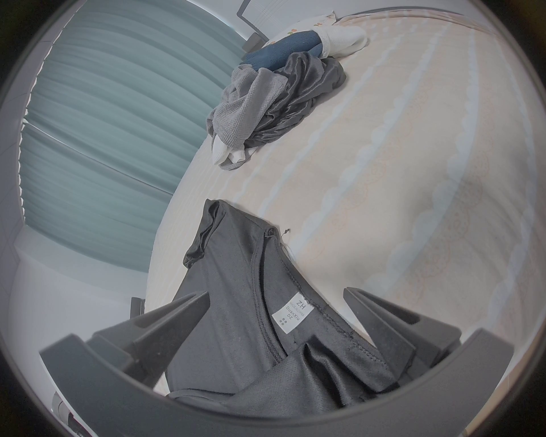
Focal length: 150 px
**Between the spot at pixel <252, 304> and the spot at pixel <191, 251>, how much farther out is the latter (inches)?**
4.6

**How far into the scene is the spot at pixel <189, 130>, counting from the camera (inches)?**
45.2

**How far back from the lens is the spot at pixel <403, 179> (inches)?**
3.6

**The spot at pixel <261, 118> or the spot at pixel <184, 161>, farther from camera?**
spot at pixel <184, 161>

